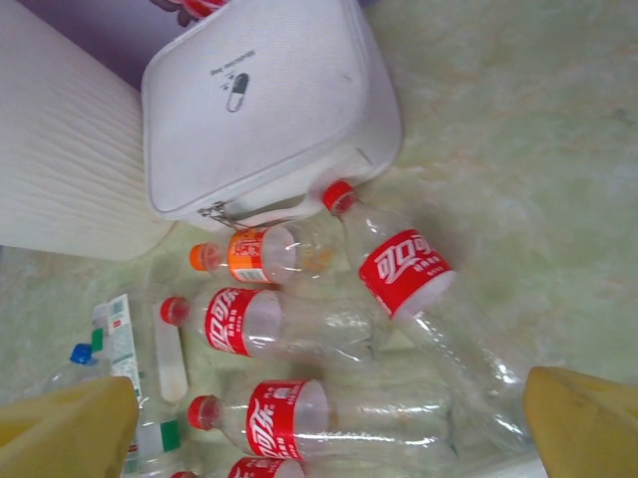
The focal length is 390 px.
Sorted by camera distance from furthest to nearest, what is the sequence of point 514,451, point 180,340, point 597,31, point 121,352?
point 180,340
point 121,352
point 597,31
point 514,451

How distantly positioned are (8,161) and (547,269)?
43.5 cm

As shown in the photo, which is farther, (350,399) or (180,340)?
(180,340)

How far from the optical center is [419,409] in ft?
0.972

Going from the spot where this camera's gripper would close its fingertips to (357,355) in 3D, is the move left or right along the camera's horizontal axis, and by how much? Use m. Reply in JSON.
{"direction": "right", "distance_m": 0.026}

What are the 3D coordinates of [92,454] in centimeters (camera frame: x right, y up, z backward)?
(-4.7, -4.4, -7.8)

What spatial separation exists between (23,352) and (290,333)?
1.688 feet

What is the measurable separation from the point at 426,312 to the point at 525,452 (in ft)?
0.400

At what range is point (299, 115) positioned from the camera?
1.076 feet

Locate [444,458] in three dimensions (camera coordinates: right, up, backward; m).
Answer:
(0.091, -0.164, -0.287)

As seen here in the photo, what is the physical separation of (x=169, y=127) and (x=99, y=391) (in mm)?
373

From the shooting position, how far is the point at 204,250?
1.329 feet

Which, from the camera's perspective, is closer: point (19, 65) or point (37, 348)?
point (19, 65)

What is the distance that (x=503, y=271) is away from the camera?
31.0 cm

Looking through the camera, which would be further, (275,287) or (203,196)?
(275,287)

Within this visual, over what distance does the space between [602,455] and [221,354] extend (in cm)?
39.4

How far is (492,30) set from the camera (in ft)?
1.192

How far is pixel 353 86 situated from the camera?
0.305 meters

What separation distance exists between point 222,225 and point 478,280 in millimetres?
247

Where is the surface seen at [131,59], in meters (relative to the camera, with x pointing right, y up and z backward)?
(-0.264, 0.250, -0.531)

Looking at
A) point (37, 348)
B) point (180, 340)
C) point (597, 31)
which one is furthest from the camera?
point (37, 348)

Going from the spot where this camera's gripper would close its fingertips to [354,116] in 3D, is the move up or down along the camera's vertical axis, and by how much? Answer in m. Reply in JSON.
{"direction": "up", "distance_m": 0.132}

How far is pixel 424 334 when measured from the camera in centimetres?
29.8

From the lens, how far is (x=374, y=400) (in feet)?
0.984

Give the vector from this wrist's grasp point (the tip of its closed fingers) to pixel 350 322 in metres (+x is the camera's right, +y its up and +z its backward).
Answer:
(0.021, -0.029, -0.218)

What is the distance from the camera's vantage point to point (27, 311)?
0.614 m

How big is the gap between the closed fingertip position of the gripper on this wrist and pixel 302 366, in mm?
291
